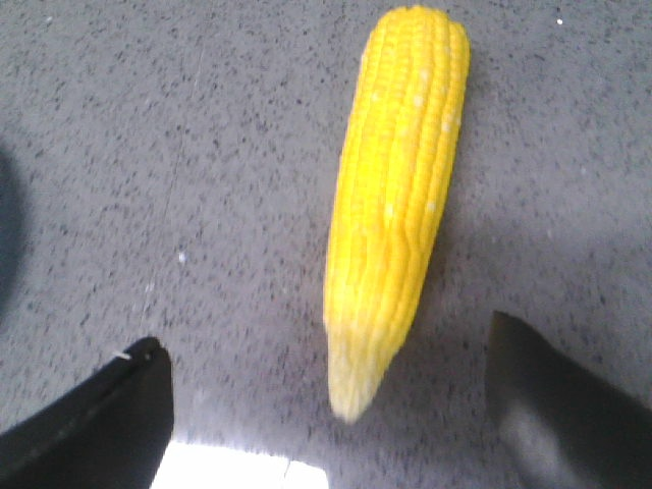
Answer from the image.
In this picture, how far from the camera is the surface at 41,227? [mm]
Around 260 mm.
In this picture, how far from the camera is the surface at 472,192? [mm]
Around 254 mm.
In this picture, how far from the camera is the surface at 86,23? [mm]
Around 294 mm.
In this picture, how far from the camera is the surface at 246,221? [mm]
Around 255 mm.
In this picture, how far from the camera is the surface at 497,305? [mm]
Around 238 mm.
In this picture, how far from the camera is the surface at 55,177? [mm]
Around 267 mm.
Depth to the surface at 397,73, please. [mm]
That's 223 mm.
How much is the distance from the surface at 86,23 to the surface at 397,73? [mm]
Best guess: 192 mm.
